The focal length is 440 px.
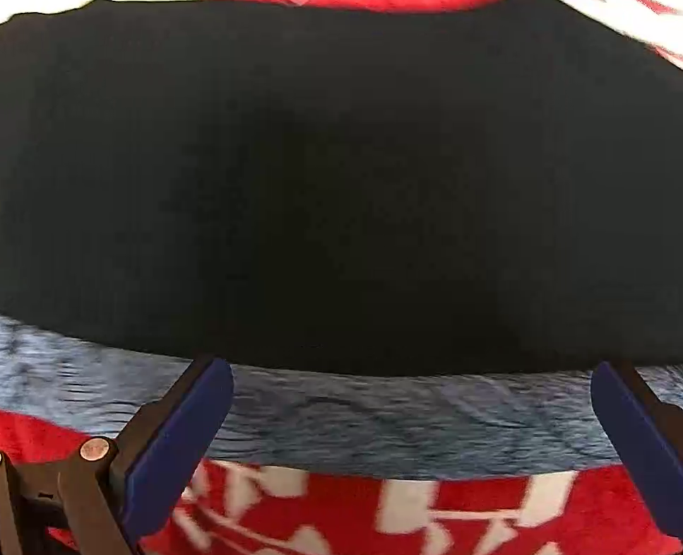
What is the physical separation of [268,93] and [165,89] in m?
0.044

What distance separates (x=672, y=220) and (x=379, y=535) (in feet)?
0.610

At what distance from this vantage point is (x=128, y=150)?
152mm

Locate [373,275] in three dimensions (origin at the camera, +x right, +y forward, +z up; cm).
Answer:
(1.1, 14.9, 0.1)

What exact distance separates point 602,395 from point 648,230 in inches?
3.70

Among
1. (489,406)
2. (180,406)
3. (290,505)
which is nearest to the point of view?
(180,406)

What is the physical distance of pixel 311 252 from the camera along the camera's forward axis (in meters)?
0.152

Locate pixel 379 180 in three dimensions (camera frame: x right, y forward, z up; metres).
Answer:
(0.014, 0.155, 0.035)

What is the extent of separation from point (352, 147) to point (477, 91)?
57 millimetres

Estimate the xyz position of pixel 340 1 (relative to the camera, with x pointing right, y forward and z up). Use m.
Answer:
(-0.006, 0.211, 0.154)

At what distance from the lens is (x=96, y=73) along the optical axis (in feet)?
0.496

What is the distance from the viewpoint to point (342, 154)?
0.516 feet

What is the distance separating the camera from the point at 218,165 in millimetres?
155

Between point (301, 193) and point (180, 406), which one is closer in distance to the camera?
point (180, 406)

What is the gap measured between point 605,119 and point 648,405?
5.36 inches

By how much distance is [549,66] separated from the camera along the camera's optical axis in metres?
0.159

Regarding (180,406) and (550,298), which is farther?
(550,298)

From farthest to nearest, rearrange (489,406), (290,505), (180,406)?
(290,505) → (489,406) → (180,406)

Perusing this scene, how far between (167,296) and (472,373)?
11.1cm

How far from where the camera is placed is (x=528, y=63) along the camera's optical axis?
160mm

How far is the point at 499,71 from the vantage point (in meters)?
0.159

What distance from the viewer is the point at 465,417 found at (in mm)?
140
